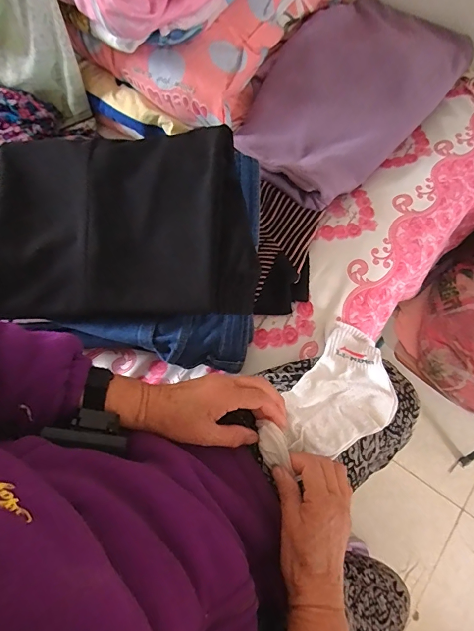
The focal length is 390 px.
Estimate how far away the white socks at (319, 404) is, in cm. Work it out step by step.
Edges: (379, 349), (268, 466)
Real size ~ 19.8 cm
Apparent size = sqrt((379 - 268)**2 + (466 - 349)**2) = 161 px
Depth = focal length * real size / apparent size = 390 * 19.8 / 161 = 48.0 cm
